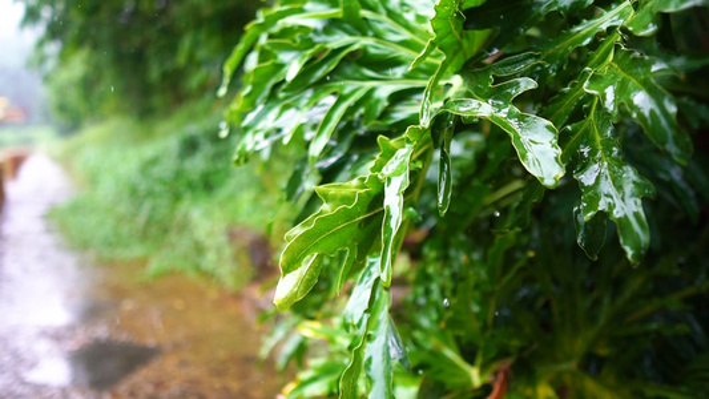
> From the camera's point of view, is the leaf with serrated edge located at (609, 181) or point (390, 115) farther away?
Point (390, 115).
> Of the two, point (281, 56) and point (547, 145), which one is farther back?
Point (281, 56).
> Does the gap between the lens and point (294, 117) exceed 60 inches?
No.
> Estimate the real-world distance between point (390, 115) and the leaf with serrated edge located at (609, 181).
12.5 inches.
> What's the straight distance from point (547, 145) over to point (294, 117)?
14.8 inches.
